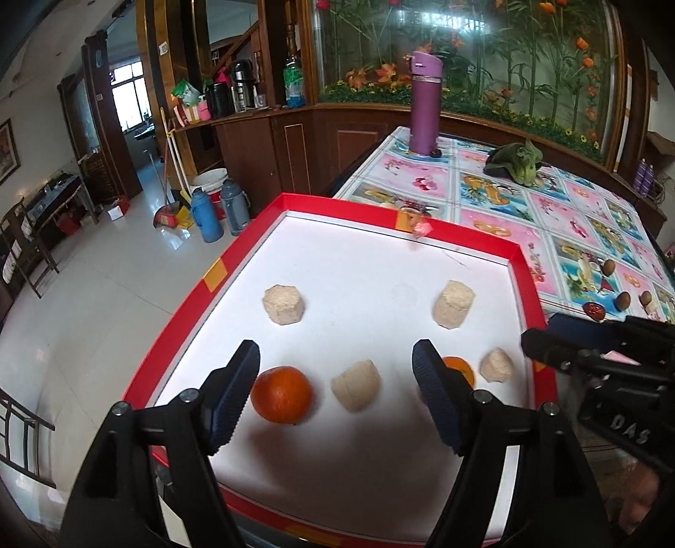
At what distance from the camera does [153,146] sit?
9.958ft

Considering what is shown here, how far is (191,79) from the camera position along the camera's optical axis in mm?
1251

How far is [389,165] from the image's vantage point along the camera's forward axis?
0.408 meters

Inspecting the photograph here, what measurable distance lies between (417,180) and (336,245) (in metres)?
0.223

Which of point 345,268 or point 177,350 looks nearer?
point 177,350

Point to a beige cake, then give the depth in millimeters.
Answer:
(355, 389), 132 millimeters

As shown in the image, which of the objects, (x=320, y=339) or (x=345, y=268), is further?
(x=345, y=268)

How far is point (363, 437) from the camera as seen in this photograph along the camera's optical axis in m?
0.127

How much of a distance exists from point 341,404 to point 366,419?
0.057 ft

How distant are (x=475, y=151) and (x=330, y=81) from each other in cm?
107.1

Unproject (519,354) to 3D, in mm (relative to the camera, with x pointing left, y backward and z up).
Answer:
(-143, -158, -59)

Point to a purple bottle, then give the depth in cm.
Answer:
(427, 106), 40.1 cm

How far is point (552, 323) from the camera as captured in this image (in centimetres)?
12.6

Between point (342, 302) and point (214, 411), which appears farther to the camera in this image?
point (342, 302)

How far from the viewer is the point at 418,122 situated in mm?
433

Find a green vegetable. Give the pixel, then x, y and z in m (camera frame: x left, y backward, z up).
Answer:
(516, 163), at (-0.336, -0.357, 0.211)

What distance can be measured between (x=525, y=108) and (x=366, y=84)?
858mm

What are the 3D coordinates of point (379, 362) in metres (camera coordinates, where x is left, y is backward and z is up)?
(-0.029, -0.161, -0.055)

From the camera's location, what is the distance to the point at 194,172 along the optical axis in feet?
5.471

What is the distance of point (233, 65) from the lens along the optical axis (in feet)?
3.840
